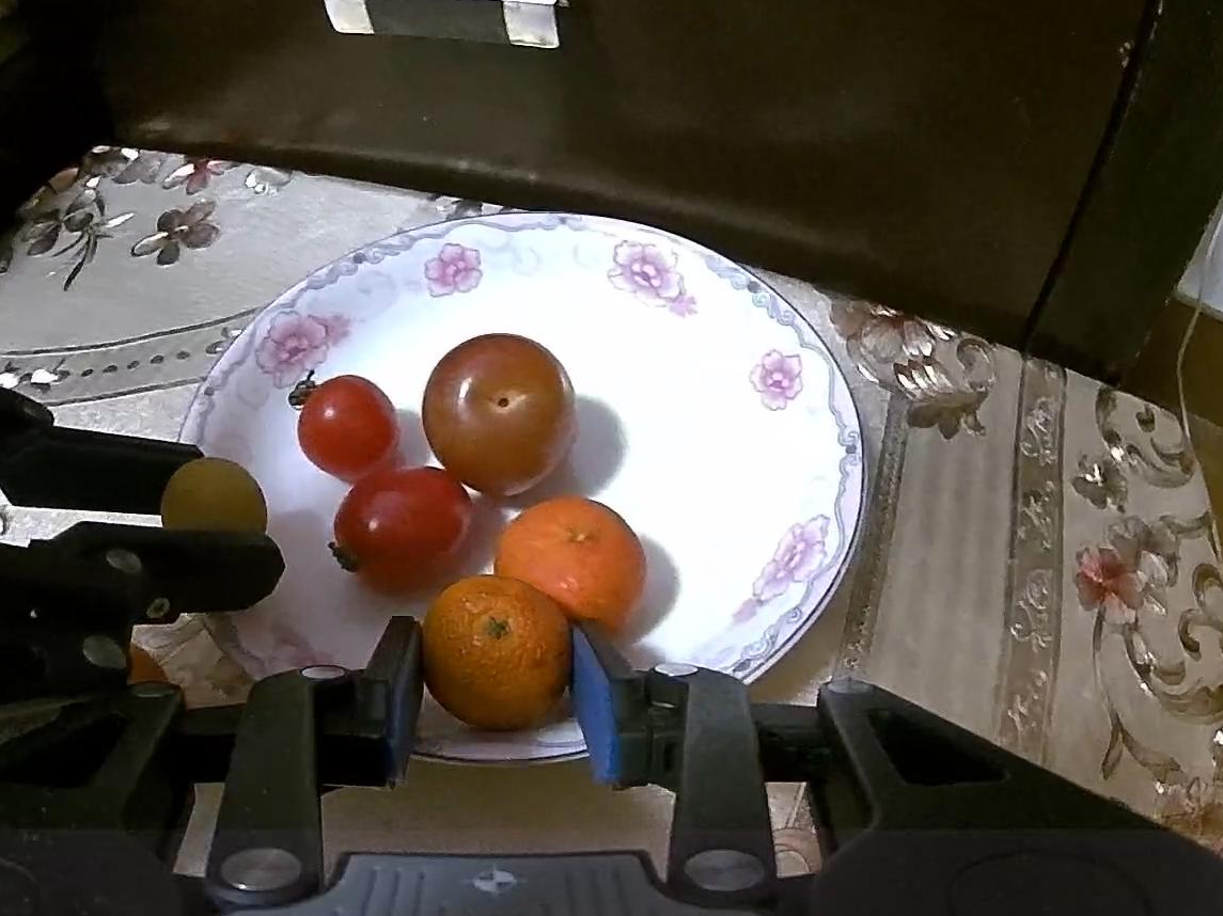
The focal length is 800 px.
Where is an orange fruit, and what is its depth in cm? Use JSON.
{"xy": [497, 645], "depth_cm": 13.3}
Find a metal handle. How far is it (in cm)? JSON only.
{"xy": [508, 9], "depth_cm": 23.0}
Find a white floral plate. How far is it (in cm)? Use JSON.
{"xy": [717, 413], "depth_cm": 22.8}
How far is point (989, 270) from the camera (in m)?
0.236
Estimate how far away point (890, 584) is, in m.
0.198
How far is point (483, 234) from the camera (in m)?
0.263
